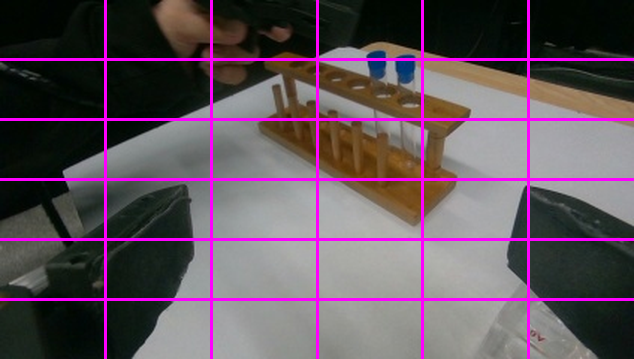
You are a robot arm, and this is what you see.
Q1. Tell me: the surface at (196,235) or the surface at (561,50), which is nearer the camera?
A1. The nearer one is the surface at (196,235).

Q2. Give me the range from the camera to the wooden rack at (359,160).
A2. 0.311 metres from the camera.

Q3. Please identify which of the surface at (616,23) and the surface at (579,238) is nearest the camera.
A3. That would be the surface at (579,238).

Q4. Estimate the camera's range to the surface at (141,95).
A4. Around 0.274 metres.

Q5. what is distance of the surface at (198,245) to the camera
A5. The surface at (198,245) sits about 0.297 metres away.

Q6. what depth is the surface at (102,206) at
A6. Its depth is about 0.358 metres.

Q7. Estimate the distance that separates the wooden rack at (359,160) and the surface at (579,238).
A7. That's roughly 0.246 metres.

